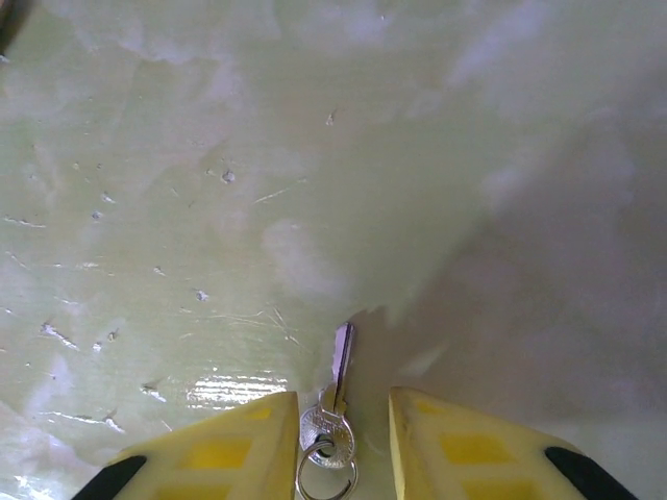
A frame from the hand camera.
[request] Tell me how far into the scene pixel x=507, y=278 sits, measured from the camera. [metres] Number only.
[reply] 0.087
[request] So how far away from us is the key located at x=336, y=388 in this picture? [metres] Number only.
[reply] 0.098
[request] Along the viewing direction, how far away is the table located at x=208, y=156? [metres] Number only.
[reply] 0.103
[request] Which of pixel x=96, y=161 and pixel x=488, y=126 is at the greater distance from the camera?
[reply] pixel x=96, y=161
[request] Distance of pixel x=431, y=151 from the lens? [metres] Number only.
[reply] 0.089
